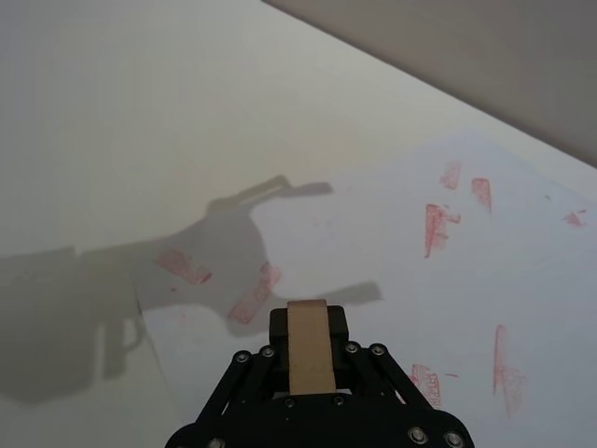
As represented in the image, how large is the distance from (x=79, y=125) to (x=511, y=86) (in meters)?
0.368

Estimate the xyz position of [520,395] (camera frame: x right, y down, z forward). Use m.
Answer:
(0.105, 0.081, 0.171)

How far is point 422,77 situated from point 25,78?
396mm

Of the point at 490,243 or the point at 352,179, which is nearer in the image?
the point at 490,243

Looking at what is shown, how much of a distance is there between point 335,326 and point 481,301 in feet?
0.329

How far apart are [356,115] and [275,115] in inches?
2.77

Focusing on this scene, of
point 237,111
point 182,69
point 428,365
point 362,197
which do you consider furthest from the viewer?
point 182,69

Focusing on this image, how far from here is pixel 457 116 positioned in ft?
1.045

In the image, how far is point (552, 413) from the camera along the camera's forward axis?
16.6 cm

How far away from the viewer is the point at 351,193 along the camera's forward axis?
25.7 cm

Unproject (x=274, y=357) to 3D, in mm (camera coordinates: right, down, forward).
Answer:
(-9, 51, 142)

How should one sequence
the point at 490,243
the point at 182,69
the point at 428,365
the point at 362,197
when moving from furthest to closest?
the point at 182,69
the point at 362,197
the point at 490,243
the point at 428,365

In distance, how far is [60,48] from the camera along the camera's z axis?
1.313ft

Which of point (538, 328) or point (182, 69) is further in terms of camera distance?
point (182, 69)

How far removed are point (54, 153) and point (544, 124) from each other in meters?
0.396

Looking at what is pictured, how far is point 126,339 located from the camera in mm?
187

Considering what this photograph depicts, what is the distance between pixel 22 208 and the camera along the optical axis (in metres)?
0.247

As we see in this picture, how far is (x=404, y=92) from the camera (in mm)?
344

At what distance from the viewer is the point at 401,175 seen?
10.54 inches

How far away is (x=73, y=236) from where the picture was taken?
23.1 centimetres

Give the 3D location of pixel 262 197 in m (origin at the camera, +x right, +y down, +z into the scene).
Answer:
(-0.024, -0.019, 0.255)

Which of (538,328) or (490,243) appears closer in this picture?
(538,328)

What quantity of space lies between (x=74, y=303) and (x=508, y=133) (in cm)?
34.1
